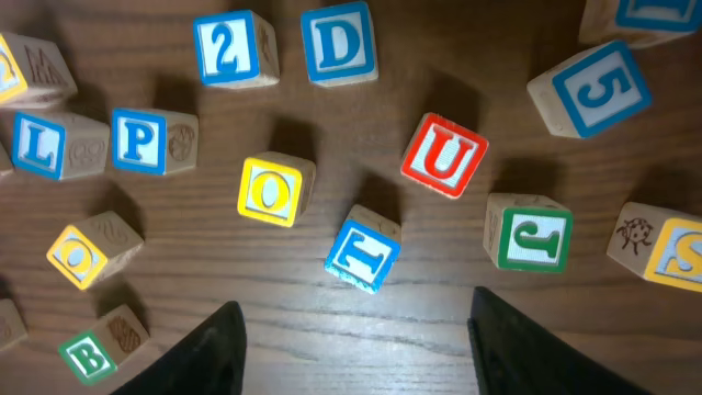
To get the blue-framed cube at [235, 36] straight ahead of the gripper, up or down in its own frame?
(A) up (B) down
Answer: A
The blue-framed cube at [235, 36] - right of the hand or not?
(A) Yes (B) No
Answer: B
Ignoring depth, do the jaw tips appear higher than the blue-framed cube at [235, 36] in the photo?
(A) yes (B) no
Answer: B
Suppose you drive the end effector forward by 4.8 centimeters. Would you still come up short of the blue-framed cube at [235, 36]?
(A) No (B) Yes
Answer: B
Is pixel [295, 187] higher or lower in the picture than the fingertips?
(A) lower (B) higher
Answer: B
